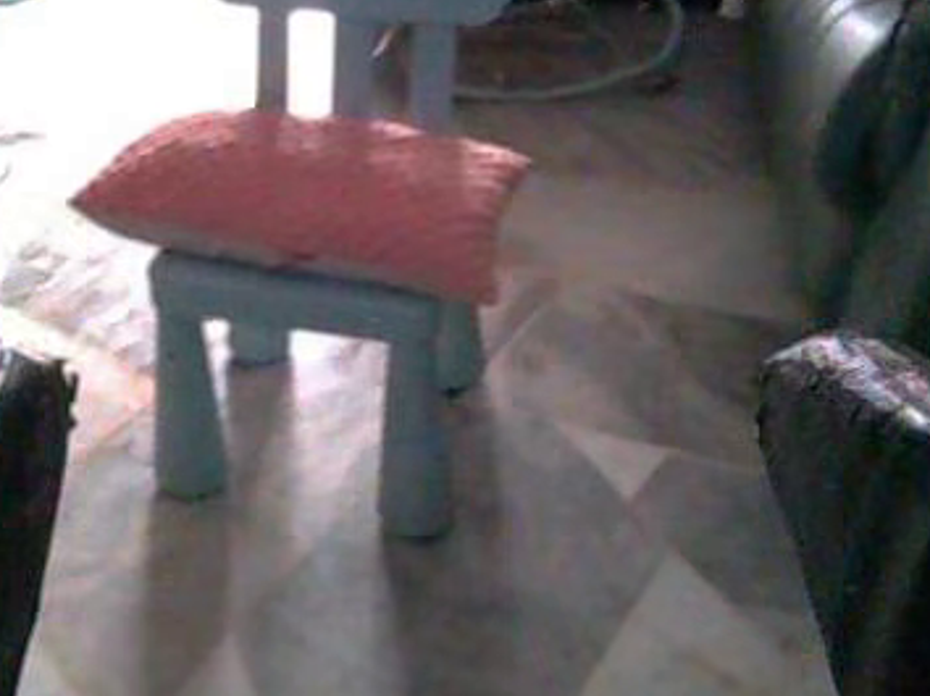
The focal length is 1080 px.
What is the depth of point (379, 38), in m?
1.060
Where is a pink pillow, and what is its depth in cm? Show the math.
Pixel: (382, 200)
Edges: (120, 157), (497, 224)
Size in pixels = √((497 − 120)² + (224 − 157)²) = 383 px
Actual size ≈ 35.2 cm
Depth = focal length × actual size / size in pixels = 1080 × 35.2 / 383 = 99.3 cm
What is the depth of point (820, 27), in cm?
117.0
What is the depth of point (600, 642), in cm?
93.5
